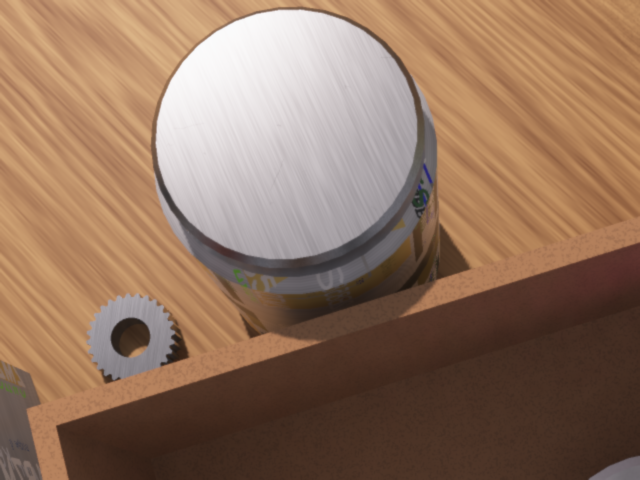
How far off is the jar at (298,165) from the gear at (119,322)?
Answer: Roughly 155mm.
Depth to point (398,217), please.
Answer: It's about 343mm away.
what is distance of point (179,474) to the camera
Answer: 463mm, roughly.
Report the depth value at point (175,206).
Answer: 342mm or so.
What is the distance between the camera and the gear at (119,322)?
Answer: 470mm.
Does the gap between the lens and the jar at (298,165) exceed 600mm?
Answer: No
